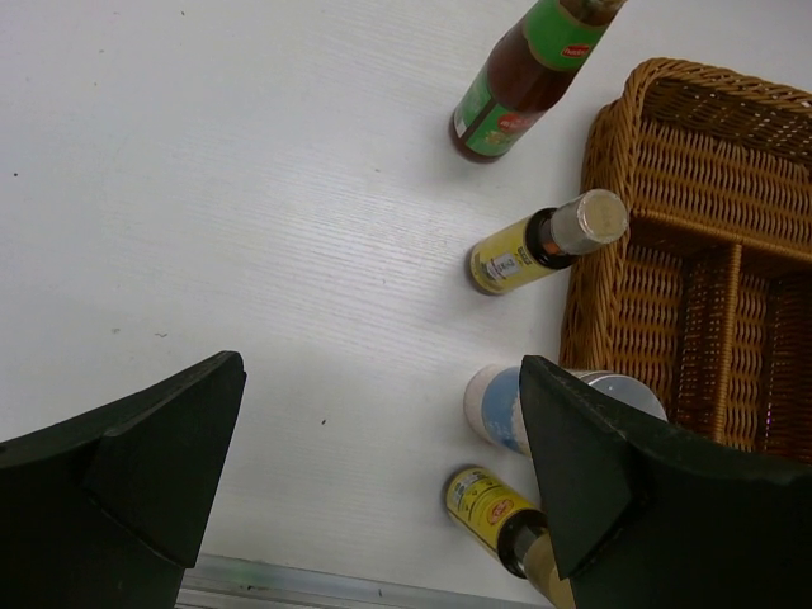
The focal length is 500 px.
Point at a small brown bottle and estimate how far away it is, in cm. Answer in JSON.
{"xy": [546, 241], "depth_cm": 27.1}
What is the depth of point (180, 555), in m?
0.109
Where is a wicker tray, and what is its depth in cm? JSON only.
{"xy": [694, 307], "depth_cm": 39.7}
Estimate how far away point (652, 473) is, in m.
0.071
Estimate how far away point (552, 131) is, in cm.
41.1
